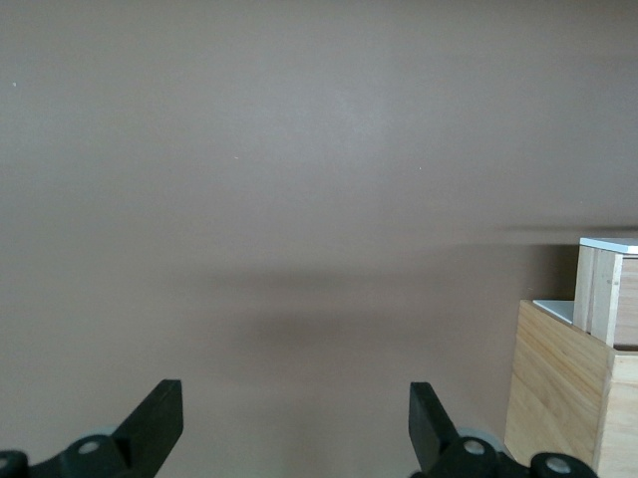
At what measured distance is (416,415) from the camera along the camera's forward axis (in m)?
0.14

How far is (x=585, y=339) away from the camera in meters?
0.47

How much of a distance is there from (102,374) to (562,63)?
867 mm

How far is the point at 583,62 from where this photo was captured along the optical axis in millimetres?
562

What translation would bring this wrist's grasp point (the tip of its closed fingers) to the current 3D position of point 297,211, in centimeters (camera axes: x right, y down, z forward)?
(-2.7, -11.1, 43.0)

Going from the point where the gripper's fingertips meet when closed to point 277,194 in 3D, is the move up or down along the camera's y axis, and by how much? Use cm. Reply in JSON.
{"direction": "up", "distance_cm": 13.6}

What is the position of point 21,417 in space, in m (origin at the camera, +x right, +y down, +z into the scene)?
(-0.503, 0.292, 0.642)

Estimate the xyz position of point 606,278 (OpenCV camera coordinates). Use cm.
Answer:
(34.5, 4.3, 46.4)

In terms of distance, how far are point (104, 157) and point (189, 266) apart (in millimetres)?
207

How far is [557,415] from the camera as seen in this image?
1.701 feet

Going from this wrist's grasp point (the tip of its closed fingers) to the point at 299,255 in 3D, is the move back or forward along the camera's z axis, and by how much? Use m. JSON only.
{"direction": "forward", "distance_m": 0.442}

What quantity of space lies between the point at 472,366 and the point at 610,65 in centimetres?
50.6

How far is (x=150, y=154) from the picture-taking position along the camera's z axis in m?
0.58

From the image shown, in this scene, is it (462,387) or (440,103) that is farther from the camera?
(462,387)

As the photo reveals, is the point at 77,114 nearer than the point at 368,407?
Yes

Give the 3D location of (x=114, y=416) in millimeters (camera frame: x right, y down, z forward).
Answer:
(-351, 293, 646)

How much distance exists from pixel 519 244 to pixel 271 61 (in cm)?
47.2

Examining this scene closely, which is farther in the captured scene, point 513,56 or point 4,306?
point 4,306

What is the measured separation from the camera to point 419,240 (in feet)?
1.99

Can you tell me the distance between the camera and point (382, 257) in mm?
610

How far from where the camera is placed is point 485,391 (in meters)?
0.65

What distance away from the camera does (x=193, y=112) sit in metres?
0.57

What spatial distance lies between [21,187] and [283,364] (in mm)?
490

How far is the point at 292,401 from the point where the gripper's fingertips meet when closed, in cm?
52.5

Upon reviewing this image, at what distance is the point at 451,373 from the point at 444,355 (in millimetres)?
37
